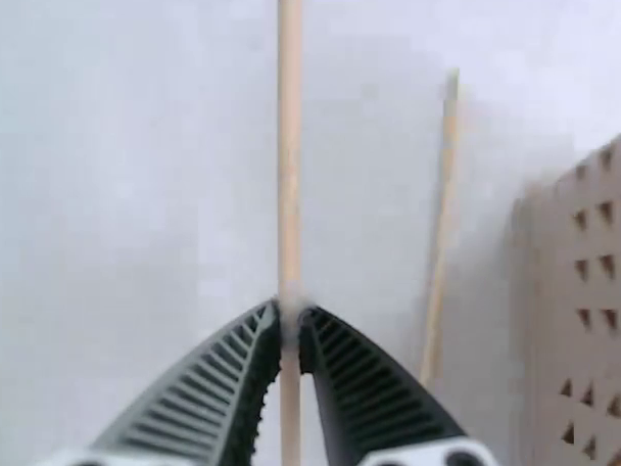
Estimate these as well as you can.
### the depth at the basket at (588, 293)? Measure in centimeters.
Around 14.9cm

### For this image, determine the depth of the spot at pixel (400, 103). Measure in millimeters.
Around 207mm

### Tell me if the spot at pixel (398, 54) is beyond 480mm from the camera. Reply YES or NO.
NO

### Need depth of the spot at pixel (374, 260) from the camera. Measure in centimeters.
Around 20.3cm

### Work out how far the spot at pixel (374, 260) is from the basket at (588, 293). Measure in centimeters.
Around 8.2cm

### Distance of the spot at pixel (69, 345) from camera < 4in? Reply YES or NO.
NO

